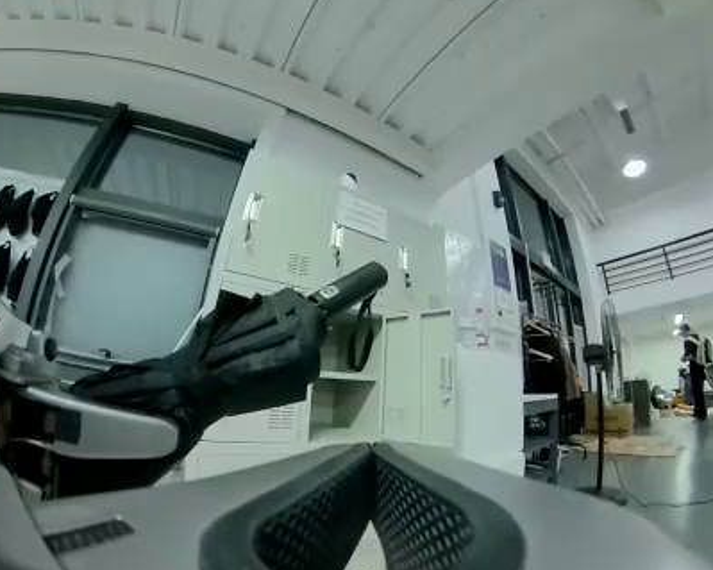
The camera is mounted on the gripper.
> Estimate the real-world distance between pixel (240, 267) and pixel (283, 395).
Just about 0.615 metres.
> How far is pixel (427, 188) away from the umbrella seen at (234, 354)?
Estimated: 2.203 metres.
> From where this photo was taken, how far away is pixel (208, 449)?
0.549 metres or so.
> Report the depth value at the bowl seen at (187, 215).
This image doesn't seem to have a bowl in it.
